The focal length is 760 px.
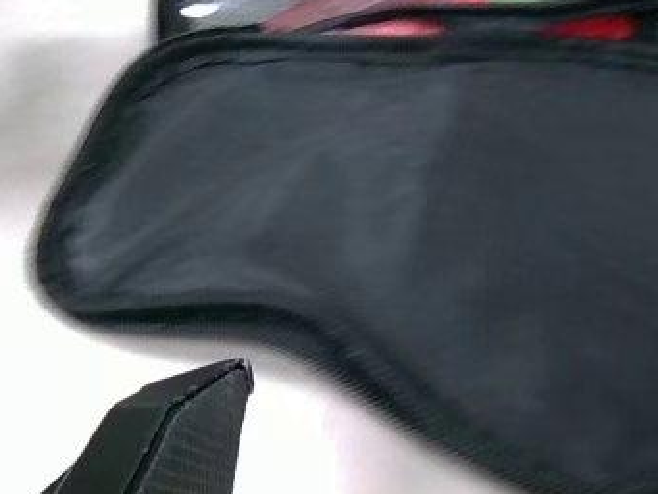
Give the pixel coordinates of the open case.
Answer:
(580, 277)

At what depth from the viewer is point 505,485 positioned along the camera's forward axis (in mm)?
151

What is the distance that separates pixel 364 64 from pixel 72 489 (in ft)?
0.665

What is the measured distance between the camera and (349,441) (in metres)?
0.166

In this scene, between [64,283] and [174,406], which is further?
[64,283]

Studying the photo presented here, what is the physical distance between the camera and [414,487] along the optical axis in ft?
0.512

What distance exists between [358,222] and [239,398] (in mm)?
106

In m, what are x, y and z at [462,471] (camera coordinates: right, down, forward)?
(0.028, 0.048, 0.156)

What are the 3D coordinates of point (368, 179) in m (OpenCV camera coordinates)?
(0.011, -0.018, 0.213)

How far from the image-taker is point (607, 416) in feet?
0.496

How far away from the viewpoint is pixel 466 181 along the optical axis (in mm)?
205

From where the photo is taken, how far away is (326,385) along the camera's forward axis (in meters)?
0.179

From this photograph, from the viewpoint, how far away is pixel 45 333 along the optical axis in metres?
0.208

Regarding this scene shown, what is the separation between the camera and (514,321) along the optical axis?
0.172 meters

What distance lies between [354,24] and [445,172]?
0.088 m

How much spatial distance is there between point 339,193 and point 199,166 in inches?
1.91

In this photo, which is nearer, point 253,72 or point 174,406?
point 174,406

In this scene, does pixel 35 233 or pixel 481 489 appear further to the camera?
pixel 35 233
